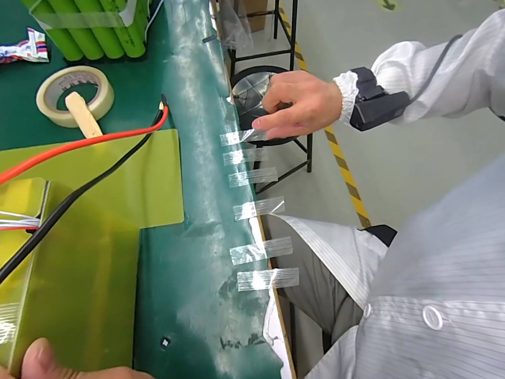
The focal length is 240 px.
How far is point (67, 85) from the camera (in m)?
0.36
